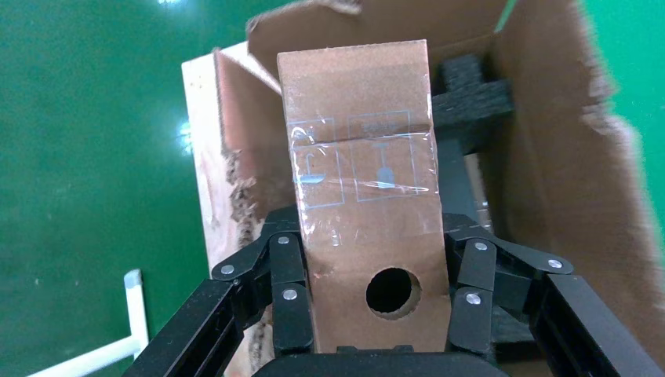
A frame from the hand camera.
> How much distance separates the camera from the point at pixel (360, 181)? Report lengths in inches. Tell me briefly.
The depth is 4.9 inches.
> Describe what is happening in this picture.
A black gripper holds a brown cardboard piece with a round hole over an open cardboard box on a green surface.
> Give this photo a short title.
Gripper Holding Cardboard Over a Box
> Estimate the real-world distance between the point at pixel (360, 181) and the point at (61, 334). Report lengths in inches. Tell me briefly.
They're about 67.0 inches apart.
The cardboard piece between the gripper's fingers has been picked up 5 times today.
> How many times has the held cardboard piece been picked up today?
5 times
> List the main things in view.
Black gripper, cardboard piece, open cardboard box, white object, green surface
